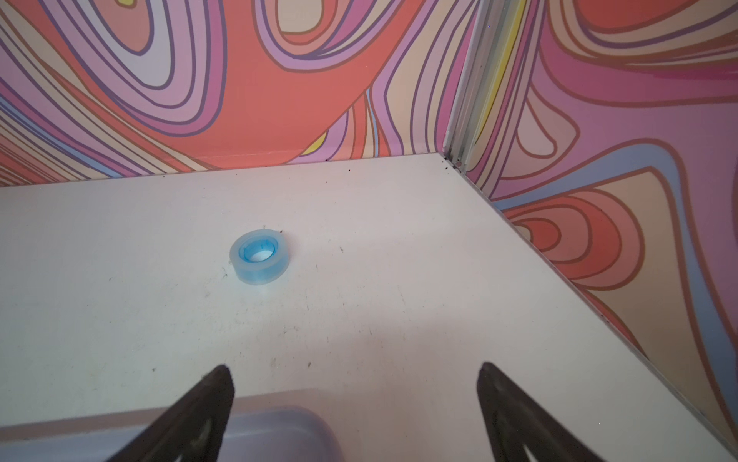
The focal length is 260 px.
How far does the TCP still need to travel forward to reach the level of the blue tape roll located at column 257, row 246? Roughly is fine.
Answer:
16 cm
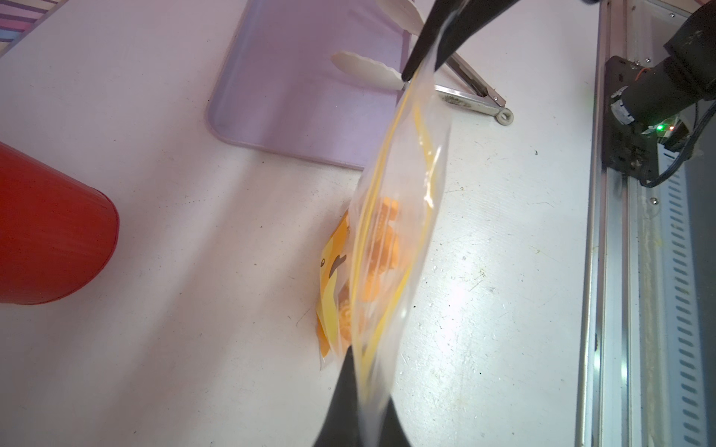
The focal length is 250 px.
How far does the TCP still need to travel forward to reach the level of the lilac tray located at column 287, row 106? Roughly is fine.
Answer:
27 cm
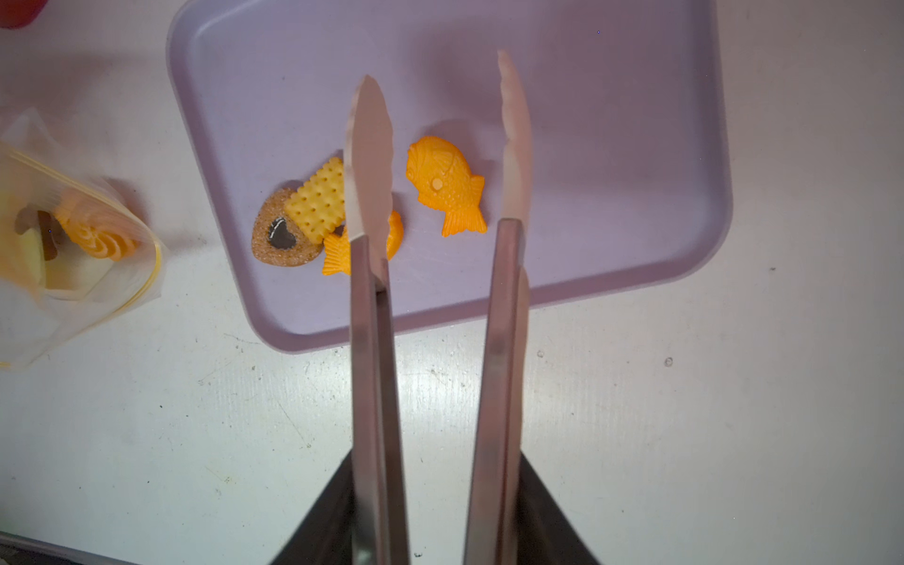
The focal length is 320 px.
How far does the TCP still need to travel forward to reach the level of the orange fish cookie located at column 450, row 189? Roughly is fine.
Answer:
14 cm
